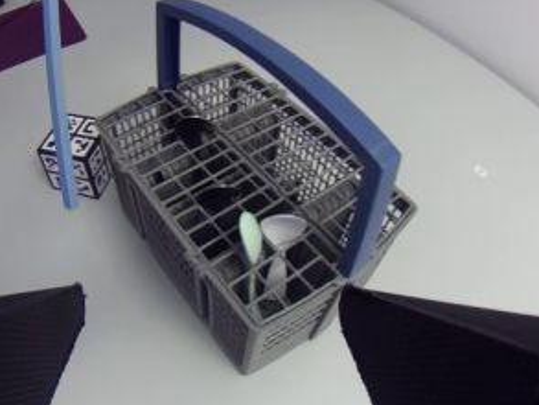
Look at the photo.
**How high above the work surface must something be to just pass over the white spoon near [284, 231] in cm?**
About 14.4cm

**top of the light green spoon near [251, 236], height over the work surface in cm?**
About 15.0cm

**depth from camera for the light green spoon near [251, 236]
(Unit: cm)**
About 23.3cm

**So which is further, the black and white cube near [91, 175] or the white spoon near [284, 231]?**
The black and white cube

